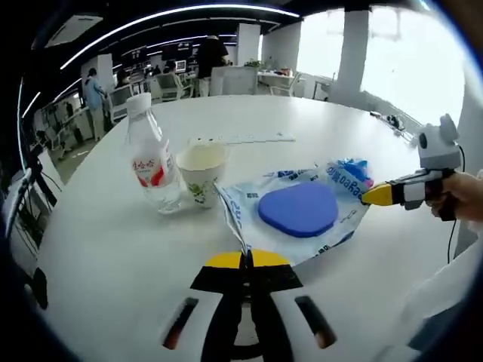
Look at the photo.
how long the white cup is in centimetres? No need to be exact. 8 centimetres
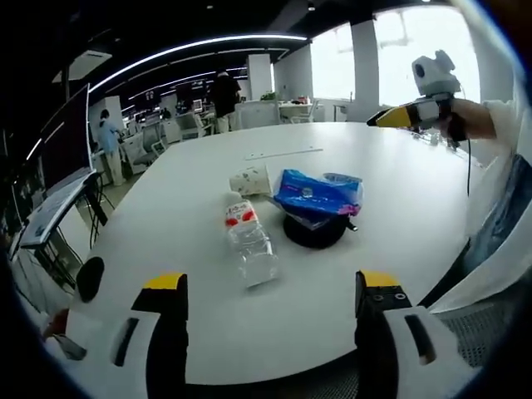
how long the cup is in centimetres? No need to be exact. 8 centimetres
